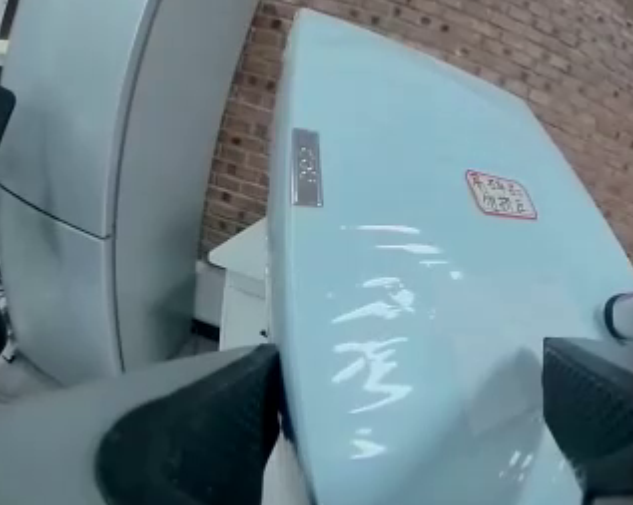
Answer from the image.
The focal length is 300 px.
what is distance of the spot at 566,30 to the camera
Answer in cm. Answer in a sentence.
The camera is separated from the spot at 566,30 by 71.7 cm.
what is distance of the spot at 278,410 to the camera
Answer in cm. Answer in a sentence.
The camera is separated from the spot at 278,410 by 8.2 cm.
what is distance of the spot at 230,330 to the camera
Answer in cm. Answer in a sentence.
The camera is separated from the spot at 230,330 by 78.6 cm.
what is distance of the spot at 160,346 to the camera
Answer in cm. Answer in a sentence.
The camera is separated from the spot at 160,346 by 114.6 cm.
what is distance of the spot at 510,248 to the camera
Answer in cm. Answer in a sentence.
The camera is separated from the spot at 510,248 by 10.0 cm.
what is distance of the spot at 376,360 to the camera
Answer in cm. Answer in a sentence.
The camera is separated from the spot at 376,360 by 7.7 cm.
